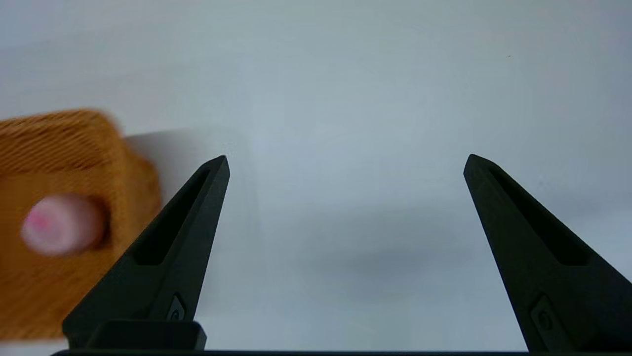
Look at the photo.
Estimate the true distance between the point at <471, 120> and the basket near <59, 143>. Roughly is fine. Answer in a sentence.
distance from the point at <471, 120> to the basket near <59, 143> is roughly 0.40 metres
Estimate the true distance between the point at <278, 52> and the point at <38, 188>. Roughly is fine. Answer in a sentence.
distance from the point at <278, 52> to the point at <38, 188> is roughly 0.30 metres
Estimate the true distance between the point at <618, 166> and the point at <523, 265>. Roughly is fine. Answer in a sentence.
distance from the point at <618, 166> to the point at <523, 265> is roughly 0.36 metres
